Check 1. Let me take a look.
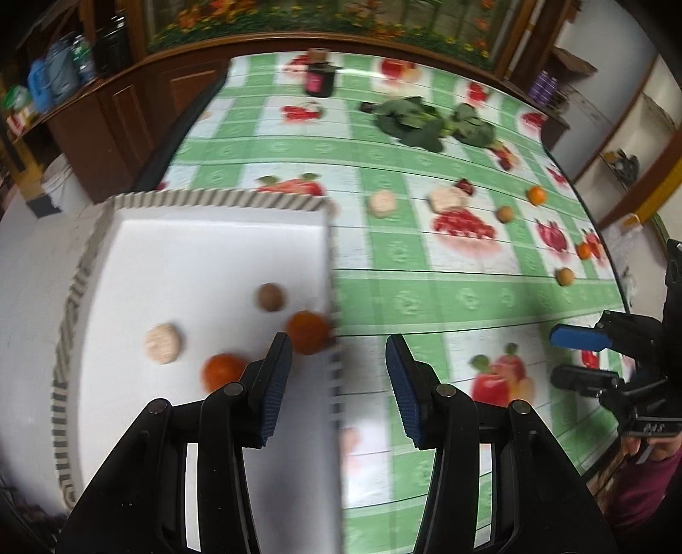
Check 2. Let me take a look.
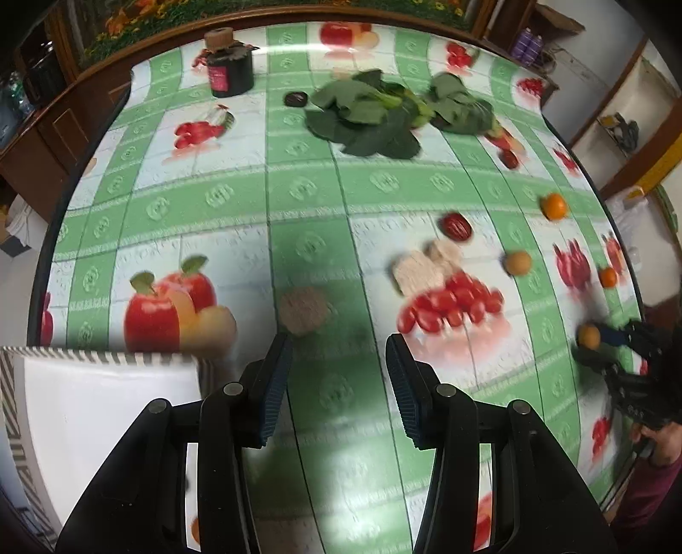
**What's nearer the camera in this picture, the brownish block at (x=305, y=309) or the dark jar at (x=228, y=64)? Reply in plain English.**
Going with the brownish block.

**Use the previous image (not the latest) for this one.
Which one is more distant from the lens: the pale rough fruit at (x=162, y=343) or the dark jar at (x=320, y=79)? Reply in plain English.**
The dark jar is farther.

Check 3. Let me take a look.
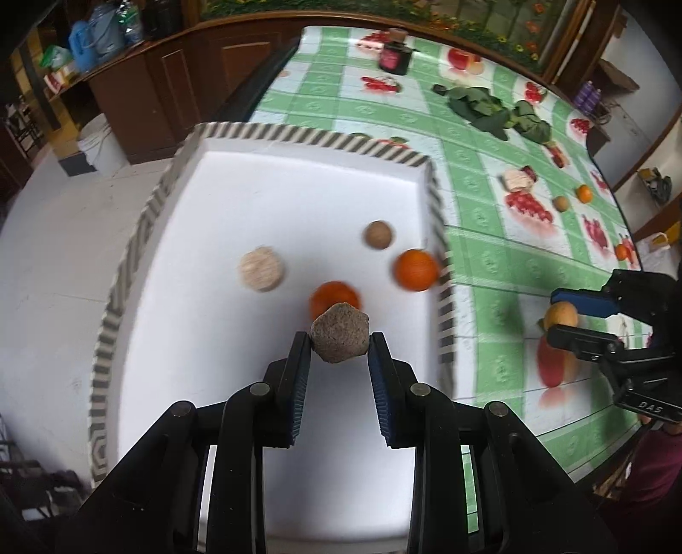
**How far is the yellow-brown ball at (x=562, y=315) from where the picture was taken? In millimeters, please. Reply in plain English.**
Close to 124 millimetres.

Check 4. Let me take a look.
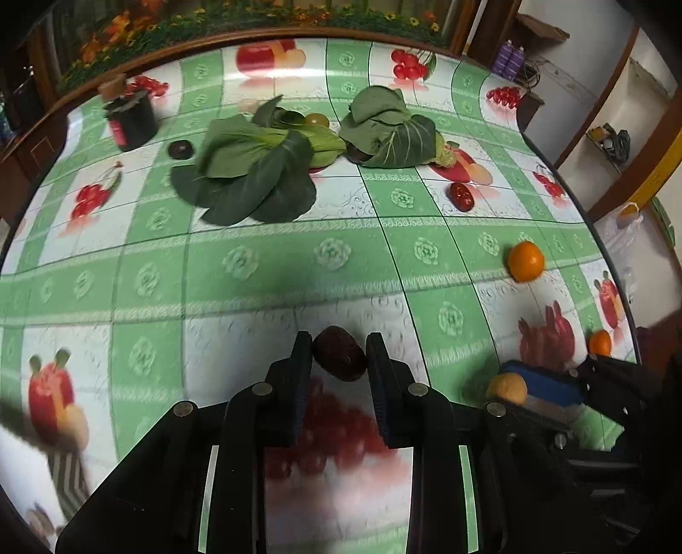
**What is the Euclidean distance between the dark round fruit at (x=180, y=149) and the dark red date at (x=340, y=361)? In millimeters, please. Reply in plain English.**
approx 224 millimetres

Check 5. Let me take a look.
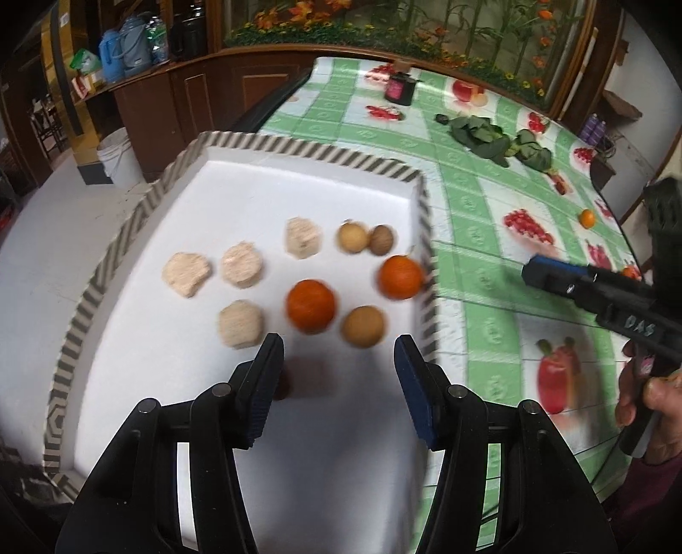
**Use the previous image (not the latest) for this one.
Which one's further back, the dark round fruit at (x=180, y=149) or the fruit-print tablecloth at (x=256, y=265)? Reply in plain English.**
The farther one is the dark round fruit.

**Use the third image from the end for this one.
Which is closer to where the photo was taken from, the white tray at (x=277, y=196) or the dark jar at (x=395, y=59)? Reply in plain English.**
The white tray, by the look of it.

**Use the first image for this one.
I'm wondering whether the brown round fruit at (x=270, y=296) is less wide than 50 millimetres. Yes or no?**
Yes

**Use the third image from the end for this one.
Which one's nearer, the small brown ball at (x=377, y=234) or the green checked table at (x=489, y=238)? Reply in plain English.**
Closer: the small brown ball

